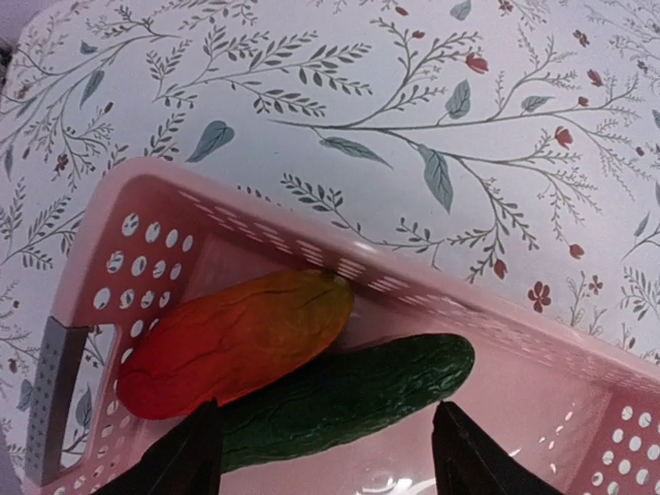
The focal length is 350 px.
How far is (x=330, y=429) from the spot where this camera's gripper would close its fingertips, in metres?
0.046

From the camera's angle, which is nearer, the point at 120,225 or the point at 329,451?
the point at 120,225

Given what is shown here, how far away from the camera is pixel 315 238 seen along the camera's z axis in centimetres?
9.9

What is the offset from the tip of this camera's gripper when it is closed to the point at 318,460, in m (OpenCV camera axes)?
(-0.005, 0.064, 0.069)

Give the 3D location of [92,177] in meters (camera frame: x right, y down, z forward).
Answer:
(-0.152, -0.042, 0.191)

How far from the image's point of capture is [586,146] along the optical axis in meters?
0.185

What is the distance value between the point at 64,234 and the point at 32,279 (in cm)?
4.4

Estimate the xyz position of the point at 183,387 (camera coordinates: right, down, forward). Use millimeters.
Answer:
(-57, 57, 124)

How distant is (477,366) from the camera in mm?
167

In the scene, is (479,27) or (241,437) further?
(479,27)

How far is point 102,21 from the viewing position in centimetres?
21.0

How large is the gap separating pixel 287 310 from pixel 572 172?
0.193m

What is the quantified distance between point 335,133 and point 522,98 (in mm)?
126

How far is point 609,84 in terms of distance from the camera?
0.630 feet

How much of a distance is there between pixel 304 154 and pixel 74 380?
0.156m

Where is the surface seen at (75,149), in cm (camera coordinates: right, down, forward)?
(-17.3, -6.5, 19.4)

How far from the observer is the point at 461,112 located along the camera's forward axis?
18.9 centimetres

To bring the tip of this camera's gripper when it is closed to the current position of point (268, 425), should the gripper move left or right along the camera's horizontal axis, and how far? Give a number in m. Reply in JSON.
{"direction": "left", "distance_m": 0.025}

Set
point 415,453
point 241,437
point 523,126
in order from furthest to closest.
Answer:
point 523,126
point 415,453
point 241,437

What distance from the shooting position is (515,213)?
181 mm

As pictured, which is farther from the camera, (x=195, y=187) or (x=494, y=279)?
(x=494, y=279)

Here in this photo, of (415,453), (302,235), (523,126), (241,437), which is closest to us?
(302,235)

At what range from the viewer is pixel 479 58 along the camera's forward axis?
19.5cm

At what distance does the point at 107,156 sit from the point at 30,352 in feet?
0.486

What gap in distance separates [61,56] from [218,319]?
0.270 metres

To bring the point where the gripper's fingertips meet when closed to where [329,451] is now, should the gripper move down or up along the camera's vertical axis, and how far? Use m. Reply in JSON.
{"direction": "down", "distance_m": 0.058}

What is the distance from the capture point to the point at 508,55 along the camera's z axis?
0.195 metres
